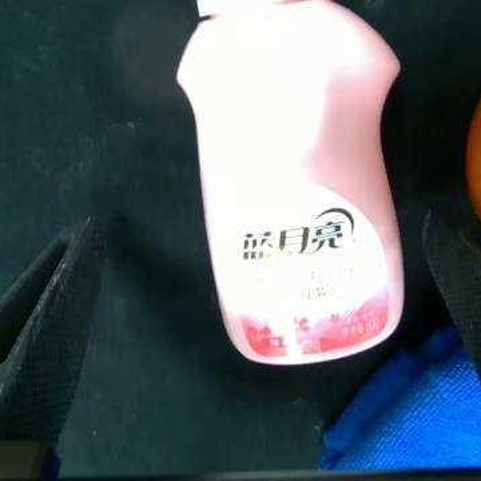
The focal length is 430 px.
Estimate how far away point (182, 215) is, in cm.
13.4
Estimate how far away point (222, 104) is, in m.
0.096
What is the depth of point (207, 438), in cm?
17.7
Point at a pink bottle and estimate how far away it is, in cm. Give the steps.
Location: (297, 187)
Opposite edges: (201, 183), (386, 180)
Apparent span = √((386 − 201)² + (183 − 180)²) = 185 px
Real span ≈ 4.5 cm
Depth = focal length × real span ÷ apparent span = 430 × 4.5 ÷ 185 = 10.5 cm
